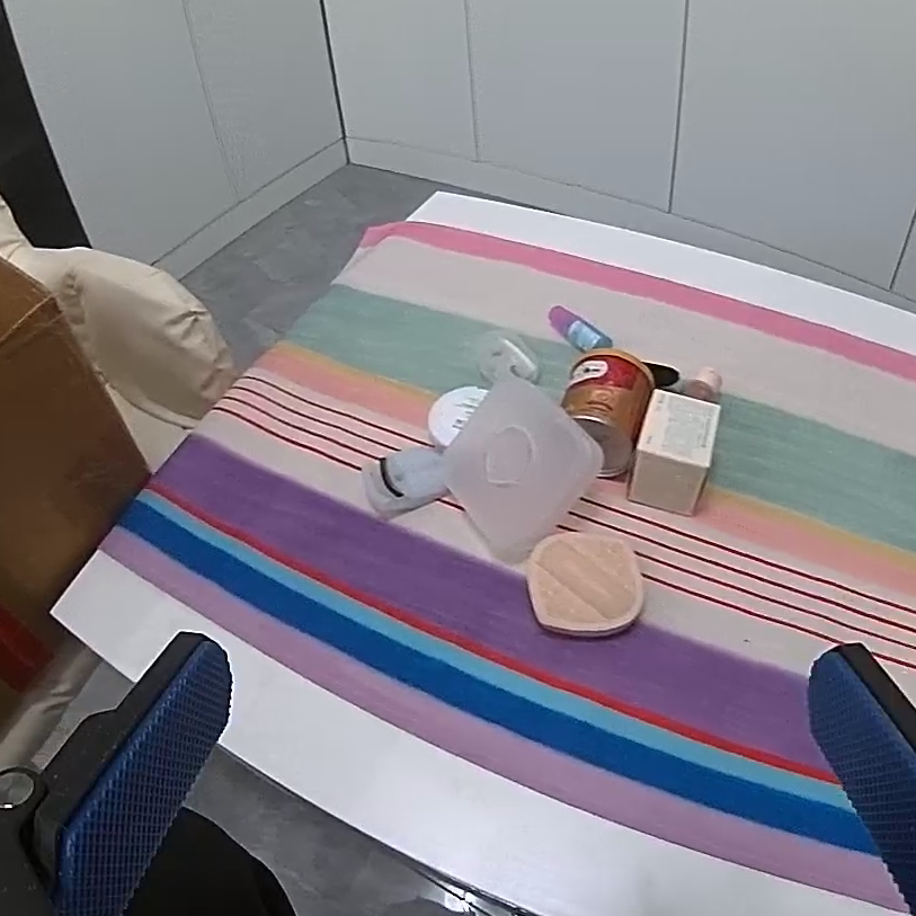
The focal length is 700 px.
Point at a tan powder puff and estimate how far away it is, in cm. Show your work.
Position in the image: (586, 586)
Endpoints: (526, 585), (643, 585)
Apparent size = 643 - 526 = 117 px
Real size ≈ 6.5 cm
Depth = focal length × real size / apparent size = 700 × 6.5 / 117 = 38.9 cm
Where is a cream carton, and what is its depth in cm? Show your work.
Position in the image: (676, 451)
Endpoints: (660, 509), (688, 397)
Apparent size = √((688 - 660)² + (509 - 397)²) = 115 px
Real size ≈ 7.0 cm
Depth = focal length × real size / apparent size = 700 × 7.0 / 115 = 42.6 cm
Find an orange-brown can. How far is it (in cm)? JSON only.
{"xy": [608, 400], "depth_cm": 41.4}
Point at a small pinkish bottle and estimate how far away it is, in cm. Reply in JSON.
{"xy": [704, 383], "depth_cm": 46.1}
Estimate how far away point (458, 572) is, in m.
0.401
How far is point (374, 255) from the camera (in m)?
0.618
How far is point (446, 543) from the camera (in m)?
0.415
